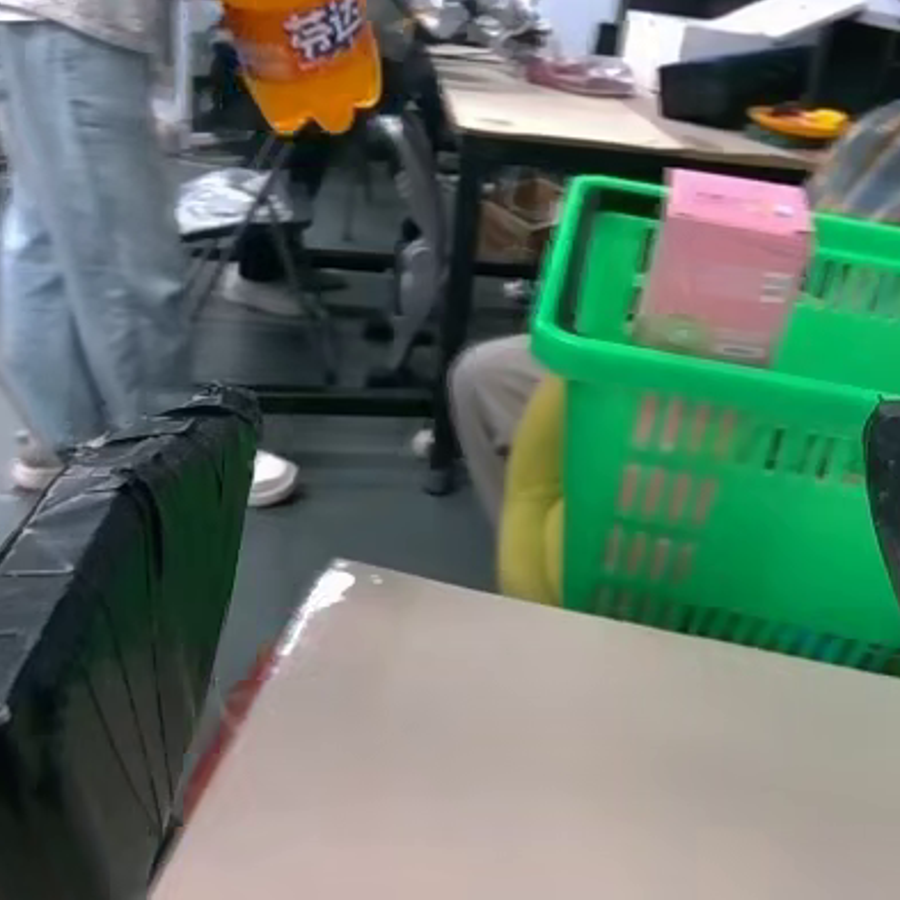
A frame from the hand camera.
Input: How wide should I open the fingers to get around the pink carton at (733, 241)?
Options: 2.9 inches | 1.6 inches
Output: 2.9 inches
Input: Which one is closer up, the bottle at (296, 19) or the pink carton at (733, 241)?
Options: the pink carton | the bottle
Output: the bottle
Input: Please estimate how far the green basket at (717, 523) lies from the bottle at (296, 19).
Options: 39.4 inches | 23.0 inches | 67.4 inches | 13.5 inches
Output: 13.5 inches
Input: Could you estimate how far the green basket at (717, 523) is from the camera?
Options: 10.1 inches | 19.8 inches
Output: 19.8 inches
